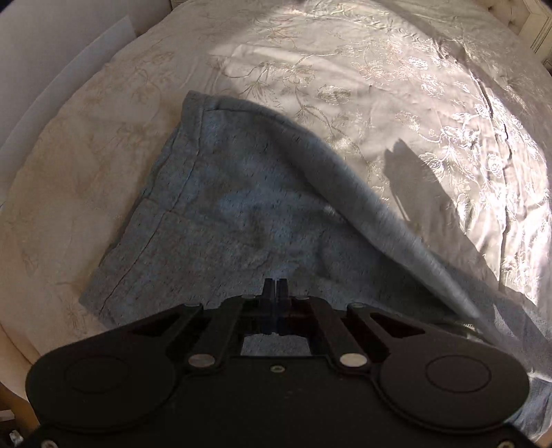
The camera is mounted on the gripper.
Compared with pixel <466, 105>, is pixel <198, 309> farther from the camera?

No

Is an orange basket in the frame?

No

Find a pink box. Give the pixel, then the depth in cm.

I don't see any pink box in this image.

Which object lies further away from the lens, pixel <258, 321> or the cream embroidered bedspread seen at <345, 76>?

The cream embroidered bedspread seen at <345, 76>

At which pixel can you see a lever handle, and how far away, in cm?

I can't see the lever handle here.

